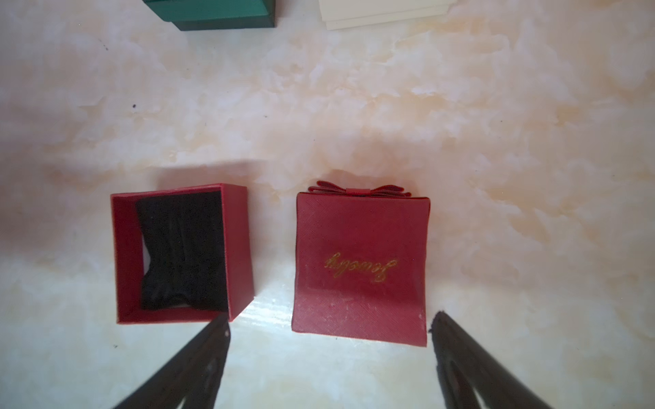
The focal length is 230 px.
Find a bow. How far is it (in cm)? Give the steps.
Location: (390, 191)
Edges: (311, 186), (409, 192)
Span in pixels = √((409 - 311)² + (192 - 186)²) = 98 px
Physical span ≈ 7.1 cm
Depth = focal length · physical span / span in pixels = 230 · 7.1 / 98 = 16.7 cm
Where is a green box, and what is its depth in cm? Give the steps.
Location: (192, 14)
Edges: (157, 15), (274, 15)
Span in pixels = 274 - 157 = 117 px
Physical span ≈ 8.5 cm
Depth = focal length · physical span / span in pixels = 230 · 8.5 / 117 = 16.7 cm
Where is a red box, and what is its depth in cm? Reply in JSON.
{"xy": [128, 244], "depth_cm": 16.5}
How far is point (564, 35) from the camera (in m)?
0.157
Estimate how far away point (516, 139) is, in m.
0.157
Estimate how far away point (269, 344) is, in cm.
17.1
